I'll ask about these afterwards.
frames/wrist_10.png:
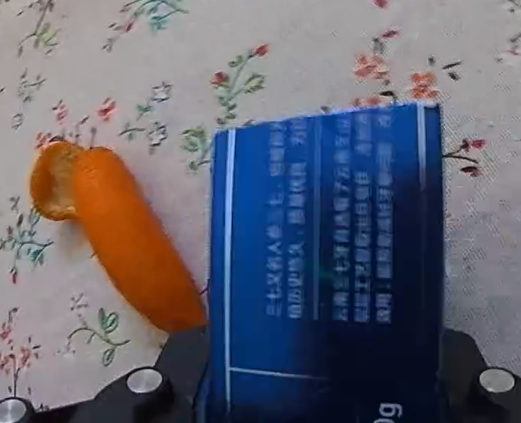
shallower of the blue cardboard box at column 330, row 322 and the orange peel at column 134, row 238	The blue cardboard box
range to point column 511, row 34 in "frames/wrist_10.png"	13 centimeters
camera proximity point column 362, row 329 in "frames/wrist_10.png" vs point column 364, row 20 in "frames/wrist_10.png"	Point column 362, row 329 in "frames/wrist_10.png"
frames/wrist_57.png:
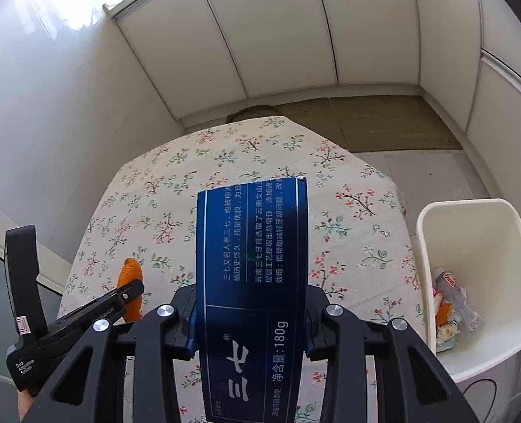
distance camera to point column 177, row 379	19 centimeters
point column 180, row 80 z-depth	82 centimeters
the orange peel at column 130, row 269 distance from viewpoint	21 centimeters
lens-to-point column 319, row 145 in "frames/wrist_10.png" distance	8 centimeters
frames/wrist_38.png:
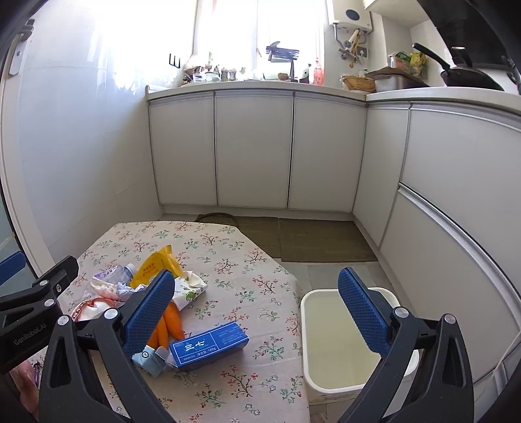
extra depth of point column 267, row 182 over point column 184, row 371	87 centimeters
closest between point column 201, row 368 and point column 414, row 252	Point column 201, row 368
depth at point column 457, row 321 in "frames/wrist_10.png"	12 centimeters
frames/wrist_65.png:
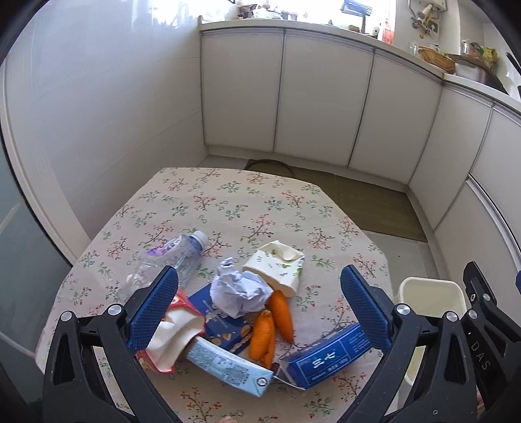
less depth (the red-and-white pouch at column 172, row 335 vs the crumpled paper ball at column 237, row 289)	The red-and-white pouch
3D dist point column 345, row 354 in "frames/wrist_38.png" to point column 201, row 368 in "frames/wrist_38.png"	27 centimeters
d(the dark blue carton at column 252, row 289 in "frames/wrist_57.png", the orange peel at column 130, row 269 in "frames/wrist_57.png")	20 centimeters
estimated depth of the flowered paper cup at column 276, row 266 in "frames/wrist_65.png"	29 centimeters
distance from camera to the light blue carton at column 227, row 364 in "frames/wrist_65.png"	17 centimeters
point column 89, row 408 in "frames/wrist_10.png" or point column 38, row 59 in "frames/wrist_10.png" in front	Point column 89, row 408 in "frames/wrist_10.png"
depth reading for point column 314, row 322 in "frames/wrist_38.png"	37 centimeters
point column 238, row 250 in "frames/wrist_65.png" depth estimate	35 centimeters
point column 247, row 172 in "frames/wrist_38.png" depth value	106 centimeters
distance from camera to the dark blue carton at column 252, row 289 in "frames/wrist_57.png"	8 centimeters
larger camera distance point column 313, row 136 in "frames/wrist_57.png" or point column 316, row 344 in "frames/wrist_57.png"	Point column 313, row 136 in "frames/wrist_57.png"
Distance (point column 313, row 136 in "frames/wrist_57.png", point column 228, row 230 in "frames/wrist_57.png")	34 centimeters
